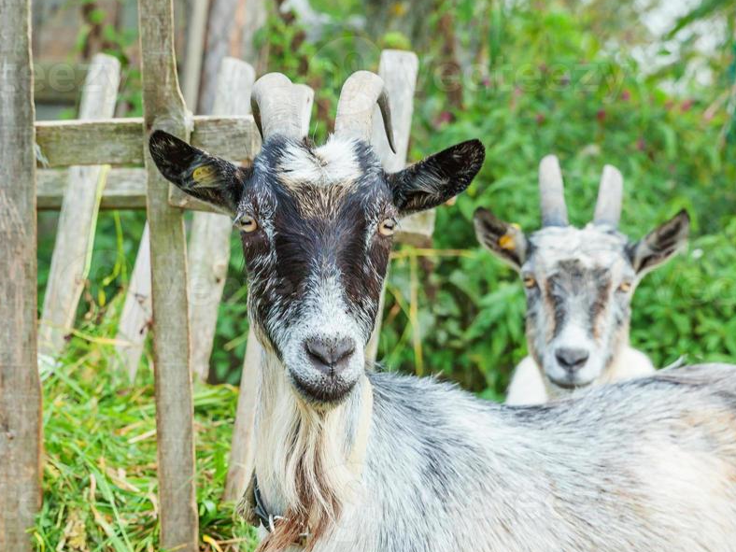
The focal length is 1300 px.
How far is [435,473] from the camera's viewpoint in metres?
3.19

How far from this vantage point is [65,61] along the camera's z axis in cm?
738

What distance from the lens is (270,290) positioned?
2.87m

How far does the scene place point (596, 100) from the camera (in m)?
6.81

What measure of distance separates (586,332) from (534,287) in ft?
1.12

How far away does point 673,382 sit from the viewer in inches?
148

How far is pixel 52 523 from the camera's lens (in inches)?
150

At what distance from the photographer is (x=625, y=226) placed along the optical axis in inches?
245

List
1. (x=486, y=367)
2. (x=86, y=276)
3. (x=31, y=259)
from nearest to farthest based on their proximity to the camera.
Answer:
(x=31, y=259)
(x=86, y=276)
(x=486, y=367)

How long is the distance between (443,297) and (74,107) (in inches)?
98.3

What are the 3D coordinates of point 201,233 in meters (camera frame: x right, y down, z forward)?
(-0.59, -0.15, 4.65)

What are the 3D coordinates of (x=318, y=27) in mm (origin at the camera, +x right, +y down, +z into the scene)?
(-326, -1661, 8801)

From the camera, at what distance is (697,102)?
7405 mm

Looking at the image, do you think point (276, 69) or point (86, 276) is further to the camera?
point (276, 69)

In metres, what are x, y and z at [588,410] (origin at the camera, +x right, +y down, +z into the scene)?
(0.62, 0.38, 3.61)

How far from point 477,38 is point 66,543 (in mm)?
4396

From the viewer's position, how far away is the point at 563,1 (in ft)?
34.8

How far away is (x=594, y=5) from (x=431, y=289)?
663 cm

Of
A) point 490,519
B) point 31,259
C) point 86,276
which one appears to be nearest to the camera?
point 490,519

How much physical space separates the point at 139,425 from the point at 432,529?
1.57 metres

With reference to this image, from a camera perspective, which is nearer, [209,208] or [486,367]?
[209,208]

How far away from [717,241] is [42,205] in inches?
124

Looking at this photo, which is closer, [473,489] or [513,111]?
[473,489]
